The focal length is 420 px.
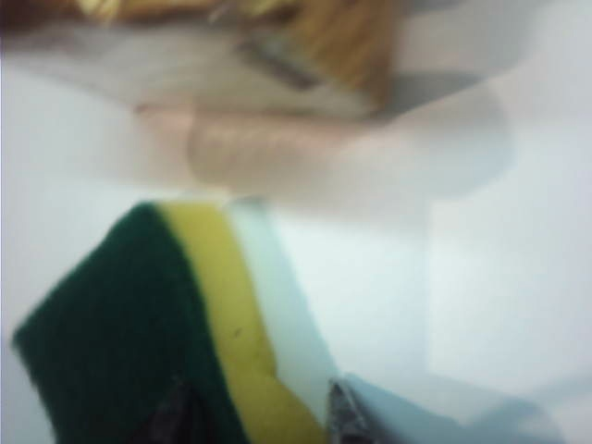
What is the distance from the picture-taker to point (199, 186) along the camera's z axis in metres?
0.136

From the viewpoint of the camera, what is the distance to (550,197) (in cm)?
8.2

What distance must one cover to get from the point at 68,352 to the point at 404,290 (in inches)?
3.62

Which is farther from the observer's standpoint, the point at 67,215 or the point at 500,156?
the point at 67,215

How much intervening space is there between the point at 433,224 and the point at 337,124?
3.6 cm

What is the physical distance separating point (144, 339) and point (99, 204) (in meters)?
0.085

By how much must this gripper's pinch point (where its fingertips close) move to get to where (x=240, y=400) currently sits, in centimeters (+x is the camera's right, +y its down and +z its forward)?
(-0.4, 0.1, -0.5)

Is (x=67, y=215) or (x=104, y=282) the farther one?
(x=67, y=215)

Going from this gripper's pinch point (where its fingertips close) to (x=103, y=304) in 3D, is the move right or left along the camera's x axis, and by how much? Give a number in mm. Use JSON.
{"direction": "left", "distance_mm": 42}

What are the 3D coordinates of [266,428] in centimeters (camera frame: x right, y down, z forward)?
(-0.8, 4.6, 9.4)

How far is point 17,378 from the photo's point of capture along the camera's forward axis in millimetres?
200

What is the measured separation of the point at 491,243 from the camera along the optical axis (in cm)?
8.8

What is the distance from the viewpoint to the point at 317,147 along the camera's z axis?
0.366ft

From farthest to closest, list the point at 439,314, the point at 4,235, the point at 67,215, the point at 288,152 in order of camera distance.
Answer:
the point at 4,235 → the point at 67,215 → the point at 288,152 → the point at 439,314

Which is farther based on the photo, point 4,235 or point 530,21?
point 4,235

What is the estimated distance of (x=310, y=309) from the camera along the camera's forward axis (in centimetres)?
11.2

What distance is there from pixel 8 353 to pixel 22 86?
131 millimetres

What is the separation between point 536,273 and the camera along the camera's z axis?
8.3 cm

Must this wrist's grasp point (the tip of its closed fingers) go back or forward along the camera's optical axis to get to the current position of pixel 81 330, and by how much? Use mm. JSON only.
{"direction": "forward", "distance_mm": 17}

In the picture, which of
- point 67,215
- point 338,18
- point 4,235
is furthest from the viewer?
point 4,235

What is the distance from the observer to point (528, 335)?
8.4 cm

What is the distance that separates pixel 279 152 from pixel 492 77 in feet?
0.184

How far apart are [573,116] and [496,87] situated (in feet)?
0.051

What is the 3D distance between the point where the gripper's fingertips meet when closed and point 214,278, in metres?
0.027

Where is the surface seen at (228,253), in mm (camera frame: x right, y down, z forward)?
(-20, 9, 114)

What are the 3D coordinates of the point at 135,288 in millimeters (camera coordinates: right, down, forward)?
(-41, 17, 104)

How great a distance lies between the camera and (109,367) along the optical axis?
10.8 centimetres
